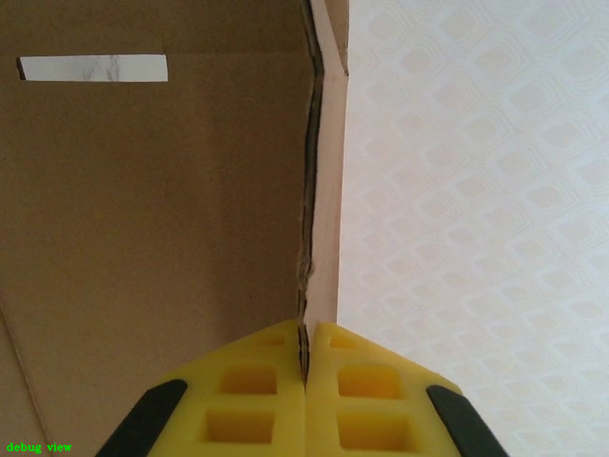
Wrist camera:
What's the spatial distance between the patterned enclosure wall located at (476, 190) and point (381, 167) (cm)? 10.8
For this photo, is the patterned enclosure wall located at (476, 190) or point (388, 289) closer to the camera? patterned enclosure wall located at (476, 190)
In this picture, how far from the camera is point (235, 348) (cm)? 7.6
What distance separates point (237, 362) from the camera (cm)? 7.1
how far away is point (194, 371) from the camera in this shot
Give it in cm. 6.8
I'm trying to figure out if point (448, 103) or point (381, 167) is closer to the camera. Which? point (448, 103)
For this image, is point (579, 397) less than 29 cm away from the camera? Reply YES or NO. NO
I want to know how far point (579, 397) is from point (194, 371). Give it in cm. 58.3
